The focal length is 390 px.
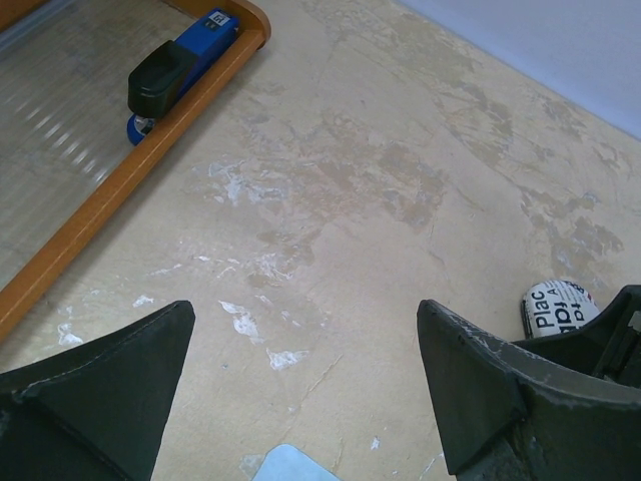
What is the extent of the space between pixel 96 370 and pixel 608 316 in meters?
0.263

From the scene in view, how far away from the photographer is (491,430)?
8.5 cm

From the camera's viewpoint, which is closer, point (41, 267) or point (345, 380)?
point (41, 267)

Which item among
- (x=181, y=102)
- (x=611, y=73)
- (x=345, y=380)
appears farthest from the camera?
(x=611, y=73)

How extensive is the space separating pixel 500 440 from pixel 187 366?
22.7cm

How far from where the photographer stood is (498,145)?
16.91 inches

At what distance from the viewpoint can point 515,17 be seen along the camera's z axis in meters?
0.481

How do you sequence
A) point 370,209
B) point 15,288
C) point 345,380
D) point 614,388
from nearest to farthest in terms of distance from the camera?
point 614,388
point 15,288
point 345,380
point 370,209

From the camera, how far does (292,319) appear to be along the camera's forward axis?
294mm

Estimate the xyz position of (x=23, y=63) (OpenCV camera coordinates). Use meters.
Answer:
(-0.250, -0.149, 0.319)

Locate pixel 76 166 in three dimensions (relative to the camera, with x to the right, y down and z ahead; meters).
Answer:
(-0.192, -0.059, 0.297)

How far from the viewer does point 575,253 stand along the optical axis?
395 mm

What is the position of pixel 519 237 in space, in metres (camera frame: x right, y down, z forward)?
(0.192, -0.006, 0.384)

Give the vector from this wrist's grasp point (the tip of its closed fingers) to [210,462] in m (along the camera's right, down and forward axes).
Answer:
(-0.064, 0.113, 0.096)

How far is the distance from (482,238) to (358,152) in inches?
5.69

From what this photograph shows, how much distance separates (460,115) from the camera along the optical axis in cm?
43.4

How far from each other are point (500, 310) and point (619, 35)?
1.226ft

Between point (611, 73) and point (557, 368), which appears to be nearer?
point (557, 368)

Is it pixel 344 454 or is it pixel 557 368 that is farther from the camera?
pixel 344 454

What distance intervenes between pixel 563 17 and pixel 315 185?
0.383m

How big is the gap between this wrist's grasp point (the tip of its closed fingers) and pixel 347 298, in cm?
16.7

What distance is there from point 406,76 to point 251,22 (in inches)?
6.99

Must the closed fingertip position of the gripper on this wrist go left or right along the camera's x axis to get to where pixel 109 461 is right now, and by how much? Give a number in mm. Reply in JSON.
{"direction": "left", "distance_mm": 42}

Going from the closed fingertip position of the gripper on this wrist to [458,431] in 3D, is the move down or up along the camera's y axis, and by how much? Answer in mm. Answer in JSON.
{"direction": "down", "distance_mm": 26}

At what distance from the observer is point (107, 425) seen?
0.088m

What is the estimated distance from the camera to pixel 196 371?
263mm

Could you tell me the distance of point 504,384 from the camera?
7.9 cm
